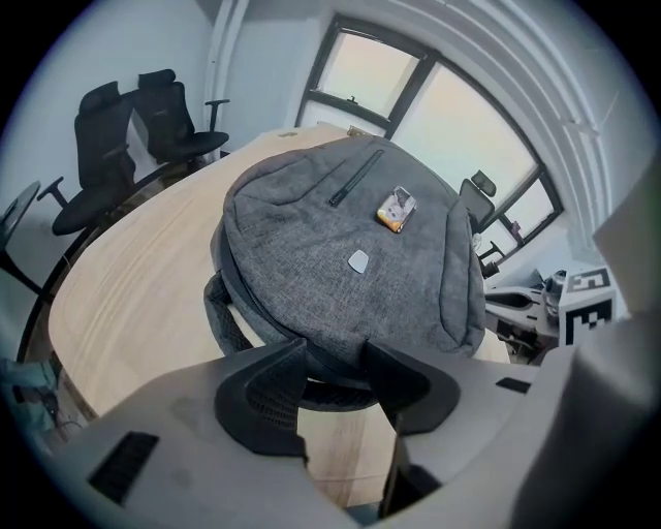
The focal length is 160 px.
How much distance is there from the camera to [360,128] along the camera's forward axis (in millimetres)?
1200

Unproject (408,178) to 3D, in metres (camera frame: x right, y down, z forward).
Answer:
(0.139, -0.159, 0.249)

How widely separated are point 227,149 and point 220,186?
185.9cm

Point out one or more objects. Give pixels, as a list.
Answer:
- backpack [351, 227]

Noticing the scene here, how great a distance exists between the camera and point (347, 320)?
115 millimetres

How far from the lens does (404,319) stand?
0.413 feet

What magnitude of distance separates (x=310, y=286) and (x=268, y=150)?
0.364 metres

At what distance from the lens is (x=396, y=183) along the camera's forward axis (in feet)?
0.788

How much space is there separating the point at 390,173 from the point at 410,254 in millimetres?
162

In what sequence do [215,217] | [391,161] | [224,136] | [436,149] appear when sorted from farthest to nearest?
[436,149] > [224,136] > [391,161] > [215,217]

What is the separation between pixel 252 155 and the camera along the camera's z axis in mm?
266

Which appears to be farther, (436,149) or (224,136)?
(436,149)

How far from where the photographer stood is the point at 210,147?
2.484 ft

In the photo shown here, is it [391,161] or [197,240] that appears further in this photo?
[391,161]

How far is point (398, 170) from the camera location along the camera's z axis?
0.249 metres

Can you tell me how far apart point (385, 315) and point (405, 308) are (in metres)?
0.022

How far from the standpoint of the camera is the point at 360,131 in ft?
2.305

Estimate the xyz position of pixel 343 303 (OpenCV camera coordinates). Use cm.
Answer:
(0.8, 3.0, 11.9)
